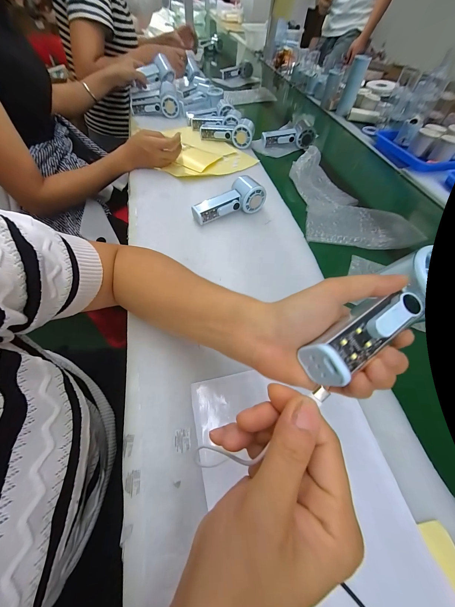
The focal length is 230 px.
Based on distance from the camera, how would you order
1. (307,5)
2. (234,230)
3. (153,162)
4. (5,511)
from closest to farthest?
(5,511) < (234,230) < (153,162) < (307,5)

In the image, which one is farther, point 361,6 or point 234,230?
point 361,6

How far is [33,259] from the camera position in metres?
0.187

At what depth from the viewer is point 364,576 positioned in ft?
0.640

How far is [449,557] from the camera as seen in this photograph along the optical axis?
211 millimetres

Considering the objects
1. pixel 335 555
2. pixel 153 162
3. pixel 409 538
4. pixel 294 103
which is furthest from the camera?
pixel 294 103

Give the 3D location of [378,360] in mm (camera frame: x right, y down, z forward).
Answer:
(100, 38, 151)

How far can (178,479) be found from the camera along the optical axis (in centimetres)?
23.3

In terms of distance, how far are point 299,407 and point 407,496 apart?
244 millimetres

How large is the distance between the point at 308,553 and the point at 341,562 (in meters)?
0.015

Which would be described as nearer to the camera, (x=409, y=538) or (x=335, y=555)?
(x=335, y=555)

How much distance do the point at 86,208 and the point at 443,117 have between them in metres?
1.251

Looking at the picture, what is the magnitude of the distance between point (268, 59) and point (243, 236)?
1.751 meters

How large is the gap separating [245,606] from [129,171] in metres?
0.718

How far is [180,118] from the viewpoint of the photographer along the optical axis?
784 mm

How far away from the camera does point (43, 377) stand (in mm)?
192

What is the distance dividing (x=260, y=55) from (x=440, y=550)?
7.620ft

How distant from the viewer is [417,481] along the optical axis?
24.8cm

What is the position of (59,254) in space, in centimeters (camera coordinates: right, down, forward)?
(-15.6, -4.5, 21.0)

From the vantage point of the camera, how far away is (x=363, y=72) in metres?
0.831

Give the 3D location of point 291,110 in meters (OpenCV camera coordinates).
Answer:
(0.338, -1.029, 1.203)

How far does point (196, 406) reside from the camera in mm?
275

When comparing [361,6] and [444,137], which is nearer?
[444,137]
